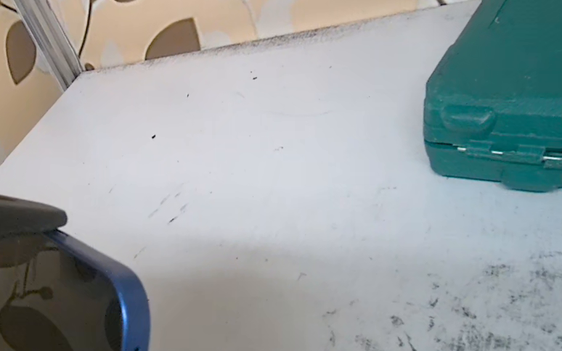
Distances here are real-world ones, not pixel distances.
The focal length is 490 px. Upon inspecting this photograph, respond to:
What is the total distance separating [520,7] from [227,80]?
0.893 ft

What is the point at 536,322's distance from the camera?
0.279m

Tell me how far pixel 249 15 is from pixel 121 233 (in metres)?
0.296

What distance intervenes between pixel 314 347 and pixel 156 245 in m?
0.157

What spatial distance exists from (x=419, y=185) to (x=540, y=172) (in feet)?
0.211

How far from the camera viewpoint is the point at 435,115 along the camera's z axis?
33.7cm

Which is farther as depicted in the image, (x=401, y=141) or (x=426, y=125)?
(x=401, y=141)

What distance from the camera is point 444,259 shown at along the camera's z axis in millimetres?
318

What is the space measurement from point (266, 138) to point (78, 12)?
14.10 inches

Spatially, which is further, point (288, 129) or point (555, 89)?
point (288, 129)

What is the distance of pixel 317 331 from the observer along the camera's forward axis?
0.296m

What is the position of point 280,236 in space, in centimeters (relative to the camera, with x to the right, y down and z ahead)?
(-0.2, 4.1, 36.2)

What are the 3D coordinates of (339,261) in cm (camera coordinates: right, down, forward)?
(3.4, 5.2, 33.2)

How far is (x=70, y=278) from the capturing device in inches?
5.17

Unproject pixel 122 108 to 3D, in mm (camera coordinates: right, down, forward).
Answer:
(-195, -80, 593)

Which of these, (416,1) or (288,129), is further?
(416,1)

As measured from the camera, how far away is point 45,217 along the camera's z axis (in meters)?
0.135

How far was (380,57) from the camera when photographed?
0.506 meters

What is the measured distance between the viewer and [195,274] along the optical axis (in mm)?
350

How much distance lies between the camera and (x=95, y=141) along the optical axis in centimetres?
55.0

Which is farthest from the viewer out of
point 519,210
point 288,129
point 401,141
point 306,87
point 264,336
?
point 306,87

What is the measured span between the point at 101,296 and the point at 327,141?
1.061 ft

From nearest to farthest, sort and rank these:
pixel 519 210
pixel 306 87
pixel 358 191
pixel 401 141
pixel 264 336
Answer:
pixel 264 336 < pixel 519 210 < pixel 358 191 < pixel 401 141 < pixel 306 87
